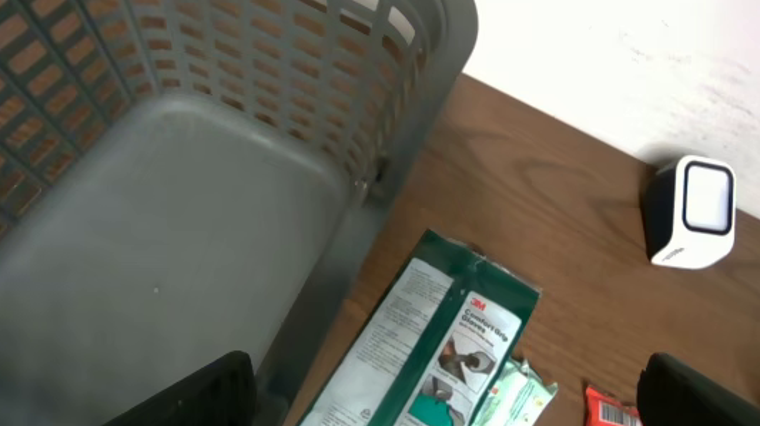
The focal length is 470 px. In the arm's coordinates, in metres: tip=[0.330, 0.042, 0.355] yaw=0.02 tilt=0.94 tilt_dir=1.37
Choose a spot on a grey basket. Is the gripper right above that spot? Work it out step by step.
Grey basket: at (198, 171)
Spot straight below the gripper: (321, 422)
Offset right in the image ≈ -0.141 m
Offset up in the image ≈ 0.213 m
Image right, in the arm's axes = (cos(yaw), sin(yaw)) = (cos(0.02), sin(0.02)) = (1.000, 0.020)
Image up, in the arm's axes = (-sin(yaw), cos(yaw)) = (-0.020, 1.000)
Move = offset right · image right + offset up · image up = -0.141 · (1.000, 0.020) + 0.213 · (-0.020, 1.000) = (-0.145, 0.210) m
Target = tip + move = (0.330, 0.042) + (-0.145, 0.210) = (0.185, 0.252) m
Distance to move = √((-0.145)² + 0.210²) = 0.255 m
Lined up (within 0.02 m)? 0.255 ≥ 0.02, so no
